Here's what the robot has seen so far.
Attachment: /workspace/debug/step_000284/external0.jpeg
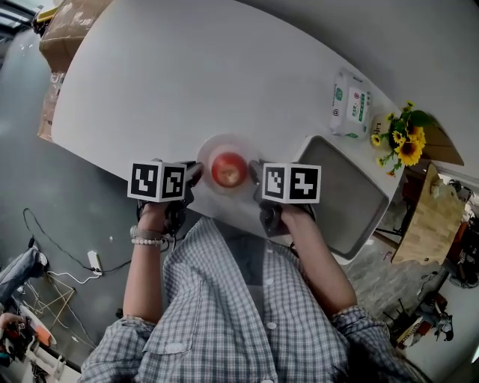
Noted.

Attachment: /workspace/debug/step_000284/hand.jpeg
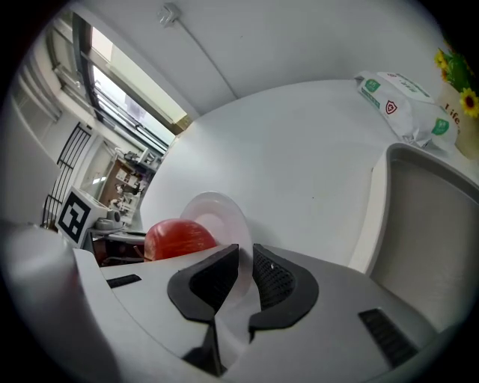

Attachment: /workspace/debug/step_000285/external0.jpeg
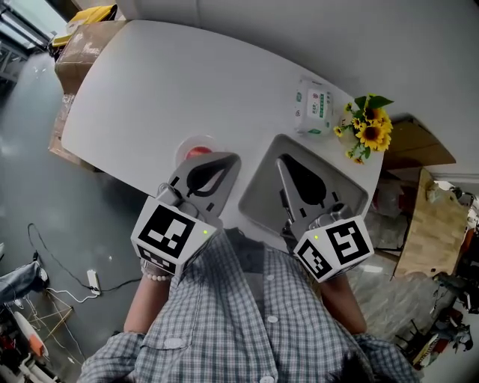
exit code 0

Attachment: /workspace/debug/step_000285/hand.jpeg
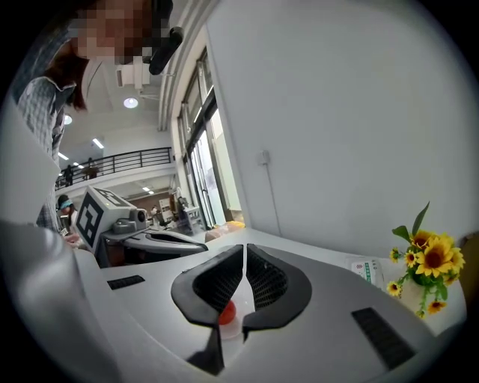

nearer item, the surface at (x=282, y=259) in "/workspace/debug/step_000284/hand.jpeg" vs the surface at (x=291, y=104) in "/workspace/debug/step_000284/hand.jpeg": surface at (x=282, y=259) in "/workspace/debug/step_000284/hand.jpeg"
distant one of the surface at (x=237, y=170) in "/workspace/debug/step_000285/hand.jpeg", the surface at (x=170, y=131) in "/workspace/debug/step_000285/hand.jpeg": surface at (x=170, y=131) in "/workspace/debug/step_000285/hand.jpeg"
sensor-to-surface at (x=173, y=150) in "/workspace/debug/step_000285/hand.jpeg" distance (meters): 3.898
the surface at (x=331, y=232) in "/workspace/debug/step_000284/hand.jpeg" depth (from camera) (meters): 0.085
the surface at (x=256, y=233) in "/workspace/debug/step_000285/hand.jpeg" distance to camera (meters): 0.769
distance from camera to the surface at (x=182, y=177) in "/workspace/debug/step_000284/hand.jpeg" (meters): 0.294
